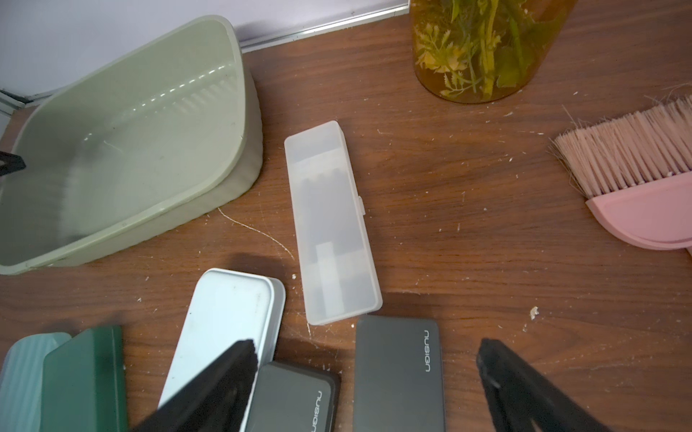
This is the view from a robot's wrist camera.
How far from the surface at (551, 297) is the pink brush located at (637, 187)? 11.3 cm
Which object, the surface at (489, 134) or the surface at (551, 297), has more distance to the camera? The surface at (489, 134) is further away.
how far away is the surface at (368, 135) from the camera in this shot Around 29.4 cm.
